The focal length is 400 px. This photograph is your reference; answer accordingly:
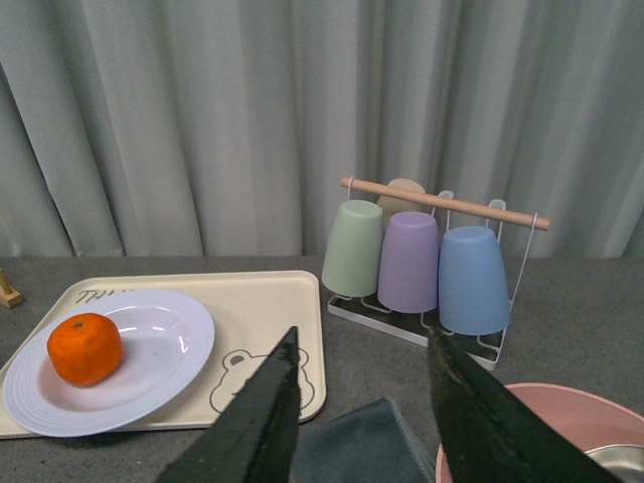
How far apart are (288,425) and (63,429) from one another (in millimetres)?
396

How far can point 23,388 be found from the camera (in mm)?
422

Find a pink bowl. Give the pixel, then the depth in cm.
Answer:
(576, 416), 32.5 cm

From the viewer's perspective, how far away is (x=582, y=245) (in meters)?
0.713

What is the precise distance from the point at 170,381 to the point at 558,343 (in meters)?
0.474

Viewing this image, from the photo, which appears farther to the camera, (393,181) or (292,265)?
(292,265)

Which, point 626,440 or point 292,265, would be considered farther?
point 292,265

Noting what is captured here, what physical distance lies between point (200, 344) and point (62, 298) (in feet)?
0.870

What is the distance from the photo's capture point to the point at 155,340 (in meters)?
0.509

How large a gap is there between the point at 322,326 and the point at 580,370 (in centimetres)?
31.6

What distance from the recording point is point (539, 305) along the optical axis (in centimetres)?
57.9

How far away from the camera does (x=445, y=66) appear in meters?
0.578

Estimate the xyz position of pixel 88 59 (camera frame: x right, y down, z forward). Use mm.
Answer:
(-325, -259, 551)

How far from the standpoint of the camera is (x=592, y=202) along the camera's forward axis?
2.211ft

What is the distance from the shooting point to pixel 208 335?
1.582 feet

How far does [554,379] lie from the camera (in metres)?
0.459

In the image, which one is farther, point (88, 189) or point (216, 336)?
point (88, 189)

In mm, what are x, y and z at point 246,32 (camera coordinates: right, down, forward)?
(-99, -277, 516)
